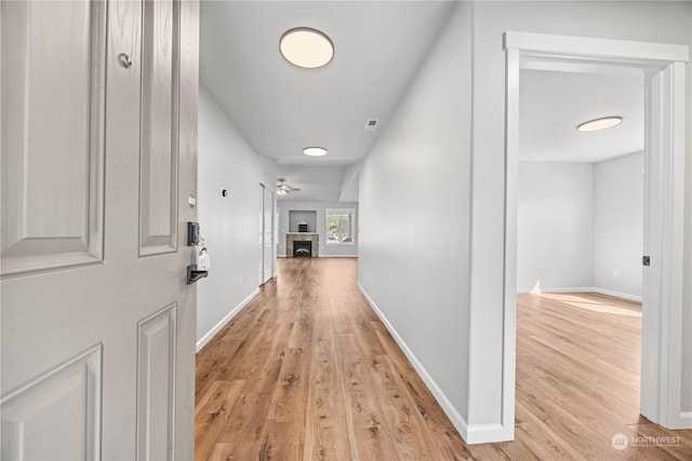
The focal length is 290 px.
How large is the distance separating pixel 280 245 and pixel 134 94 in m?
12.1

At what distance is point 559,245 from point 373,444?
5.84m

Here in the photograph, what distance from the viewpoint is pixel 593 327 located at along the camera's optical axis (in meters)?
3.52

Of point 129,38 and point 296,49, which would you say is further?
point 296,49

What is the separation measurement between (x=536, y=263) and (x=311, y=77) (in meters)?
5.43

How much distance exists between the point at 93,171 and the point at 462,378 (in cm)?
177

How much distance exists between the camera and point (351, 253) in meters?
12.9

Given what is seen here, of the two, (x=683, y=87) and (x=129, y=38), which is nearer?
(x=129, y=38)

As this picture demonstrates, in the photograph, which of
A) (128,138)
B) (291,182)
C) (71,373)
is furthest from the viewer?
(291,182)

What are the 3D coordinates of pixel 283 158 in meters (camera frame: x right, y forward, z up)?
(-1.20, 5.69, 1.40)

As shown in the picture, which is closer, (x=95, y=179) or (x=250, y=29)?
(x=95, y=179)

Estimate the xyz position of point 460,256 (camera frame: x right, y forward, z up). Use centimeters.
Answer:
(63, 164, -14)

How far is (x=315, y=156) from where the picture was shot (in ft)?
17.2

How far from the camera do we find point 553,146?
4723mm

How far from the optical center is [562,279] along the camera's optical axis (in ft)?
18.7

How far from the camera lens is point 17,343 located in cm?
43

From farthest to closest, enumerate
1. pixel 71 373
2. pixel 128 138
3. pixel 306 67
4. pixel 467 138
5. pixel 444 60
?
pixel 306 67
pixel 444 60
pixel 467 138
pixel 128 138
pixel 71 373

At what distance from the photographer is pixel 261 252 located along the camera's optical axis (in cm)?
568

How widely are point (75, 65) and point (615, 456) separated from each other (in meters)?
2.51

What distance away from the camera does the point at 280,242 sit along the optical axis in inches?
493

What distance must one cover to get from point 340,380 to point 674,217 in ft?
7.45

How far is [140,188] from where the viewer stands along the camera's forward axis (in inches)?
29.3

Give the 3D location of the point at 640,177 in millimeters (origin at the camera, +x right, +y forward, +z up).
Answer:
(4853, 4844, 873)
